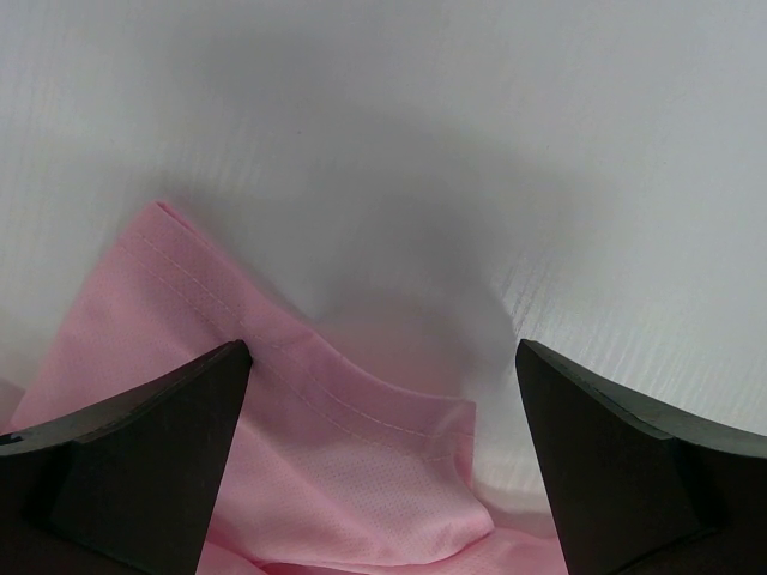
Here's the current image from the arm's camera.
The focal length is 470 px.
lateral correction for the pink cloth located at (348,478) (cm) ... left by 1.1
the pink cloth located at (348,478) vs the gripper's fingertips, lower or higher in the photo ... lower
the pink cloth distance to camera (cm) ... 16.1
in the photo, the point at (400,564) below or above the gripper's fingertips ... below
